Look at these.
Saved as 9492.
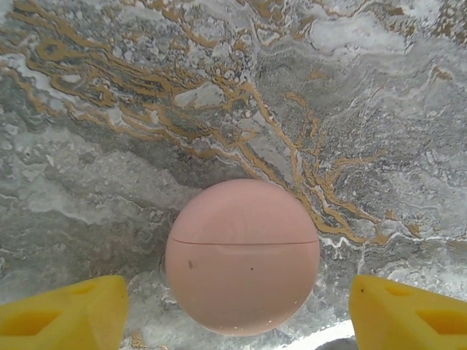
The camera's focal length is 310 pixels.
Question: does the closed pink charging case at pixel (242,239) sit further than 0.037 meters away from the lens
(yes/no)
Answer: Yes

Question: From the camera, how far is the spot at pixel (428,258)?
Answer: 0.128 meters

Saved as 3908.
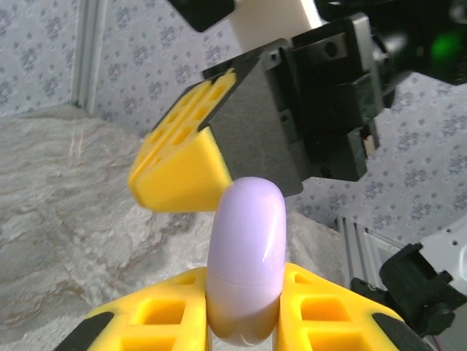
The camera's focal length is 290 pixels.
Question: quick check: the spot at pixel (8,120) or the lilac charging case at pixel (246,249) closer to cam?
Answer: The lilac charging case at pixel (246,249)

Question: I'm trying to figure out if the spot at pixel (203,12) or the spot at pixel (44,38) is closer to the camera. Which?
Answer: The spot at pixel (203,12)

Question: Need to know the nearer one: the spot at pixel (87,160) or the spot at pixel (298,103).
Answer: The spot at pixel (298,103)

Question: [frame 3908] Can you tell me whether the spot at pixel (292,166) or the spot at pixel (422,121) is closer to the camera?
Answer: The spot at pixel (292,166)

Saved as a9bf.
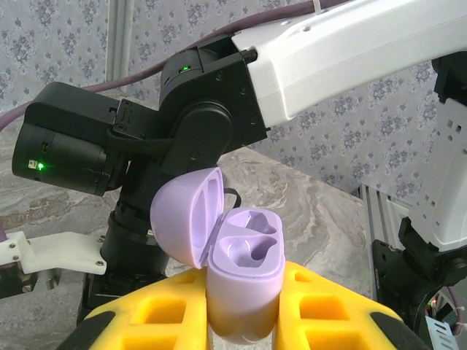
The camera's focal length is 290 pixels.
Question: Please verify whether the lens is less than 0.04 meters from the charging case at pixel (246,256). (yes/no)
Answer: No

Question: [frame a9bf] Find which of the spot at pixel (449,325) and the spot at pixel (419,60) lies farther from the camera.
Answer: The spot at pixel (449,325)

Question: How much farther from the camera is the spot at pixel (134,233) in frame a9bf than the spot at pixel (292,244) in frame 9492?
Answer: 0.125 meters

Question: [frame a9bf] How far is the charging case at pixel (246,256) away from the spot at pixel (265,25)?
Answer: 0.175 meters

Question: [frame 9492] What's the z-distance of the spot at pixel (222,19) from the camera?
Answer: 0.107 meters

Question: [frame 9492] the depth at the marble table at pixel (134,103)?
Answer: 0.103 meters

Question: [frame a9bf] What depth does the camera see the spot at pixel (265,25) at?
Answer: 0.199 meters

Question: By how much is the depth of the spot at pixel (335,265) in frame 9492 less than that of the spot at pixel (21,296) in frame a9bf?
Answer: 0.175 meters

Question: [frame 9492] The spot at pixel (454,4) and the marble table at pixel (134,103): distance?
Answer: 0.130 meters

